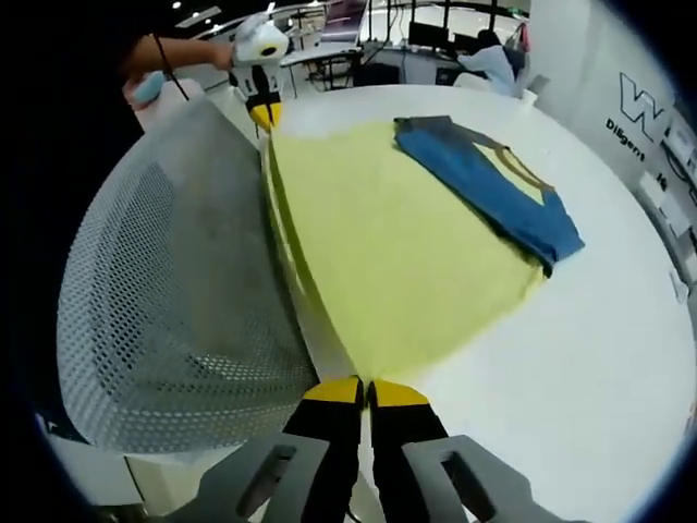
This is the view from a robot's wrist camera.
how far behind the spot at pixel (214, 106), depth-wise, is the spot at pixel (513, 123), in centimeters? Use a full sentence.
From the viewpoint, the spot at pixel (513, 123) is farther than the spot at pixel (214, 106) by approximately 20.1 cm.
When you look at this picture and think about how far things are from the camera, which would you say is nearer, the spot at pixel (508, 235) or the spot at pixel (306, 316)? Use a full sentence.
Between the spot at pixel (306, 316) and the spot at pixel (508, 235), the nearer to the camera turns out to be the spot at pixel (306, 316).
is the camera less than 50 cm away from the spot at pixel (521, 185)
Yes
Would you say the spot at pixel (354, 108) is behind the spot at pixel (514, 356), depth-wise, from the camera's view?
Yes
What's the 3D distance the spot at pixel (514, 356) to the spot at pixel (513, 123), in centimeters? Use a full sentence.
Going straight from the spot at pixel (514, 356) to the spot at pixel (513, 123) covers 63.5 cm.
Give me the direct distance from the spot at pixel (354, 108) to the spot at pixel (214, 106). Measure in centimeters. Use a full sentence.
The spot at pixel (354, 108) and the spot at pixel (214, 106) are 30.1 cm apart.
